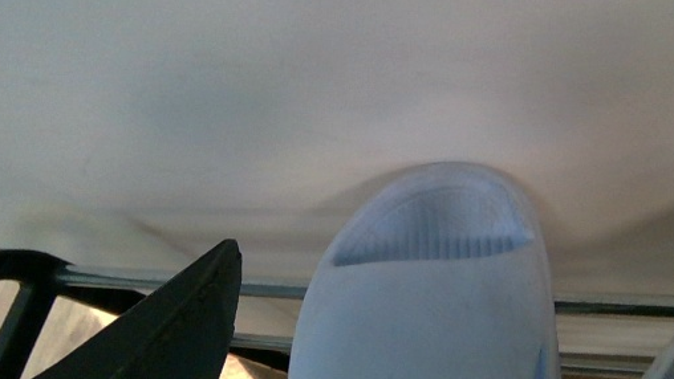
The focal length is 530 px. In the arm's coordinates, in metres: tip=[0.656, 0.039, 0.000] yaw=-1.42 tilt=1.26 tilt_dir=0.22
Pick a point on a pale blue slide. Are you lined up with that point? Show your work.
Pale blue slide: pixel (425, 353)
Spot straight below the gripper: (497, 375)
Offset right in the image ≈ -0.019 m
Offset up in the image ≈ 0.006 m
Image right, in the arm's axes = (cos(yaw), sin(yaw)) = (cos(-1.42), sin(-1.42)) = (0.150, -0.989)
Image up, in the arm's axes = (-sin(yaw), cos(yaw)) = (0.989, 0.150)
Move = offset right · image right + offset up · image up = -0.019 · (0.150, -0.989) + 0.006 · (0.989, 0.150) = (0.003, 0.020) m
New position = tip + move = (0.656, 0.039) + (0.003, 0.020) = (0.659, 0.059) m
Length of the move = √(0.003² + 0.020²) = 0.02022 m
Lined up (within 0.02 m)? 0.02022 ≥ 0.02, so no
